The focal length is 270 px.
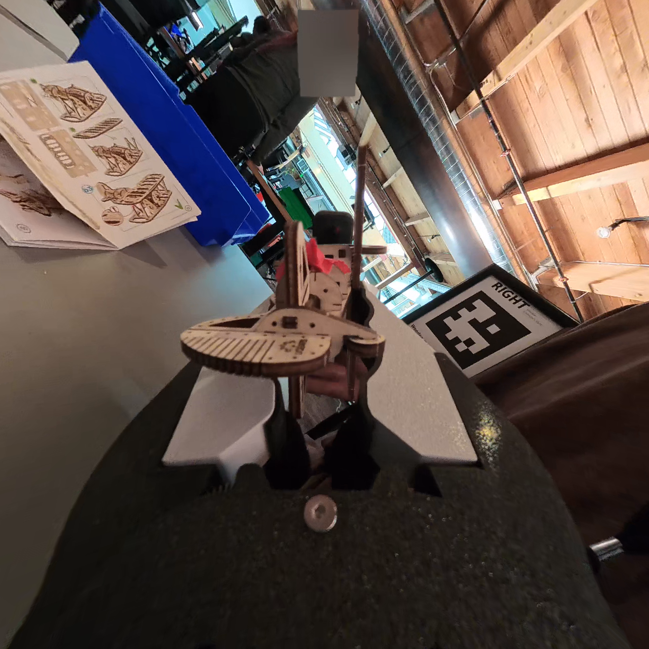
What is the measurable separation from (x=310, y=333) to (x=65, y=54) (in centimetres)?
65.9

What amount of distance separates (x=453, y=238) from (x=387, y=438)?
15.349 feet

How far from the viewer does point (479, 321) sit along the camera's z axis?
61.3cm

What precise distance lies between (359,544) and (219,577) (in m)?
0.02

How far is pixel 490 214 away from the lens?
11.395ft

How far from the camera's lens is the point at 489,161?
362.4cm

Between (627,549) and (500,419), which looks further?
(627,549)

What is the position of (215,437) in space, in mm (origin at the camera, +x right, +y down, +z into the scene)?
(-27, 28, 67)

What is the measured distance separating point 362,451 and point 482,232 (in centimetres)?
413.2

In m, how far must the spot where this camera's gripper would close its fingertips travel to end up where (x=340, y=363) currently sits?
0.12

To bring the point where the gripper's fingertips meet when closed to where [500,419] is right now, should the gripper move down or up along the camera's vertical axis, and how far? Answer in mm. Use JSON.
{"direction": "down", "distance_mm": 39}

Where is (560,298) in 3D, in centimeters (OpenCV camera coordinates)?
(336.7, -37.3, 387.7)

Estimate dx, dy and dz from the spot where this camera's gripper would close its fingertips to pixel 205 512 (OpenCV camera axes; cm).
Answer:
(-2.2, 4.9, -10.3)

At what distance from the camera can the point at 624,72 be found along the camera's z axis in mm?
2097

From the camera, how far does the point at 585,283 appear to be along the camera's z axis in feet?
10.34

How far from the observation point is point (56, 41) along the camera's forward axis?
0.42 m

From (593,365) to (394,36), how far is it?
13.820ft

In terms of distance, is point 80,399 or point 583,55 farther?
point 583,55

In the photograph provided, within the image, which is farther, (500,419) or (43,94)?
(43,94)

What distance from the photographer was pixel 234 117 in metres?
1.53

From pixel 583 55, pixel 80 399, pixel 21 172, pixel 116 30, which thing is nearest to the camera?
pixel 80 399

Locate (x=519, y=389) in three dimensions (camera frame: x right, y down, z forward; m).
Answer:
(0.212, 0.071, 0.296)

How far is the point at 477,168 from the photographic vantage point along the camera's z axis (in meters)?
3.72

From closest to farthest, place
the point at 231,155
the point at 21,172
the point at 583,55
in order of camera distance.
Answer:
the point at 21,172, the point at 231,155, the point at 583,55

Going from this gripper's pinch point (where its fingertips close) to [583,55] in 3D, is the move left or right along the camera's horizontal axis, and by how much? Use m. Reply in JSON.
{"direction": "right", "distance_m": 2.143}

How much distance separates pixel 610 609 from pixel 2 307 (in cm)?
36.9

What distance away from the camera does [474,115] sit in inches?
134.36
